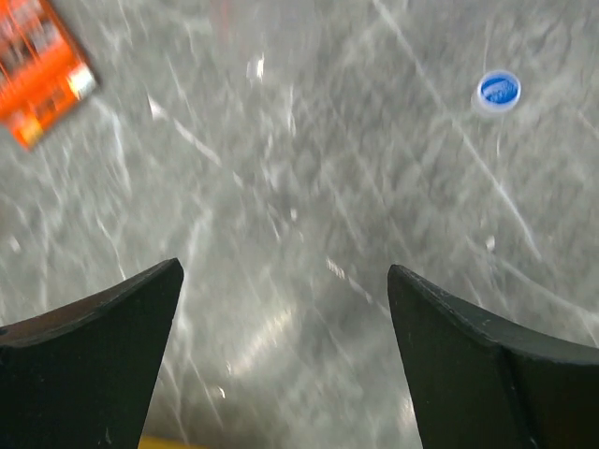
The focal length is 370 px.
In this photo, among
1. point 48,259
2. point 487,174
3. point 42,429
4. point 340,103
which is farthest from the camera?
point 48,259

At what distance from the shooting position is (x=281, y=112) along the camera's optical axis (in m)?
0.303

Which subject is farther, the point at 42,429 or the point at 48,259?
the point at 48,259

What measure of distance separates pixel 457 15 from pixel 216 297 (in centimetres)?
29.4

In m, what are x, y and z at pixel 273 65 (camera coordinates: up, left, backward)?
(0.138, 0.021, -0.312)

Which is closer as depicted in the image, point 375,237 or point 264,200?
point 375,237

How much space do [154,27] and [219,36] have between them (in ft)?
0.227

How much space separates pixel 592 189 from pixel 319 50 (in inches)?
8.98

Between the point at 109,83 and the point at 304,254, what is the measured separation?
0.250 meters

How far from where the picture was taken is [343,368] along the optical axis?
0.844 ft

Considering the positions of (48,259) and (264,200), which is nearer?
(264,200)

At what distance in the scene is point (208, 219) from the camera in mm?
297

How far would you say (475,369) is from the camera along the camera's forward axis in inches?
3.17

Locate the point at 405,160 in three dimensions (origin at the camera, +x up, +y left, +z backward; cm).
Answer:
(5.0, -8.1, -27.6)

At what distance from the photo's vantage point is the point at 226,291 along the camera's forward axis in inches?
11.17

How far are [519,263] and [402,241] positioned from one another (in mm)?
79

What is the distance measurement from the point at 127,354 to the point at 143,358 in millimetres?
11

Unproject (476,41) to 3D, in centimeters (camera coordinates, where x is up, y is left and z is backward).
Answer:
(14.4, -13.9, -28.2)

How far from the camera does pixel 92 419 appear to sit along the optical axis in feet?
0.281

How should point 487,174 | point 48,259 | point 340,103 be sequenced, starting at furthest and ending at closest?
1. point 48,259
2. point 340,103
3. point 487,174

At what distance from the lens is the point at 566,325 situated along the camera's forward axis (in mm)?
236

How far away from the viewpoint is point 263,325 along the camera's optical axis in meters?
0.273

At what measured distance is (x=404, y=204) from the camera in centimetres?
27.0
